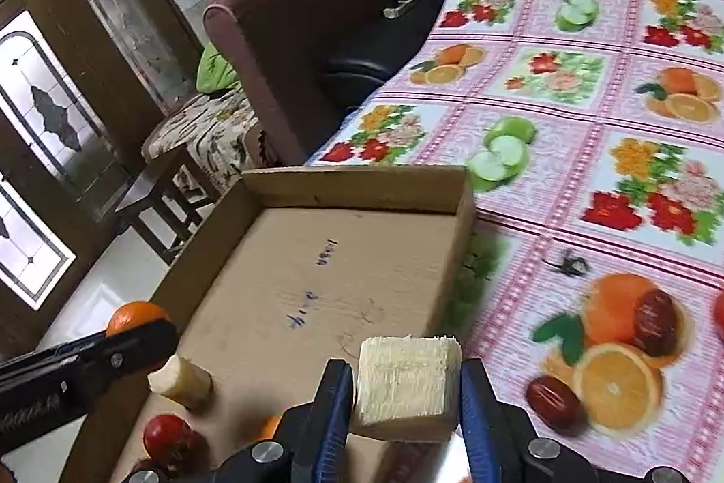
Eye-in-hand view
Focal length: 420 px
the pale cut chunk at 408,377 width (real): 3cm
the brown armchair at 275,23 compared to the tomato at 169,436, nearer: the tomato
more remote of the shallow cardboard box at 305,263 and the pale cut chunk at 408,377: the shallow cardboard box
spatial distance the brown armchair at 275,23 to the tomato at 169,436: 126cm
